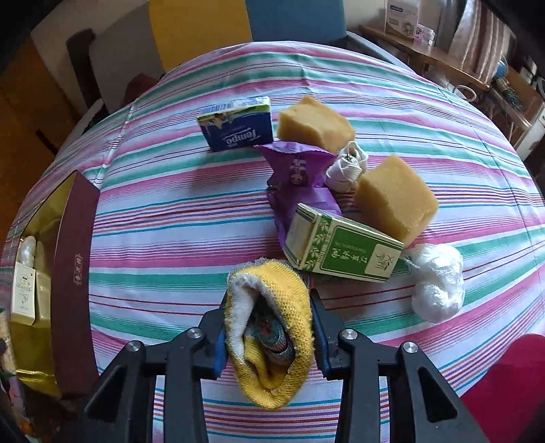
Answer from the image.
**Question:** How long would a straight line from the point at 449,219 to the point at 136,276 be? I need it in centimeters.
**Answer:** 32.1 cm

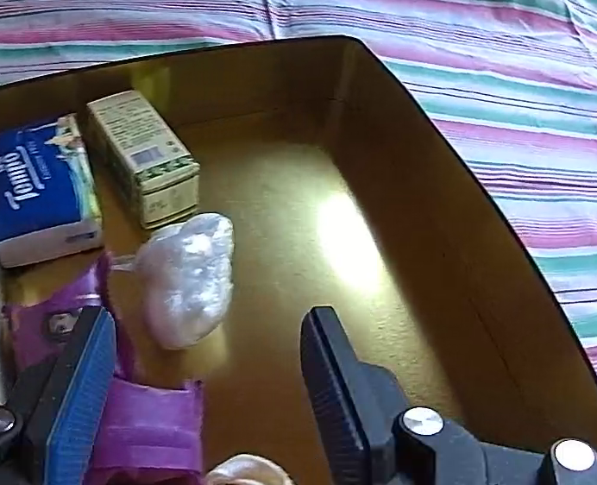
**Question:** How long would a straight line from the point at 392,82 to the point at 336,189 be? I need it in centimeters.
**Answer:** 6.9 cm

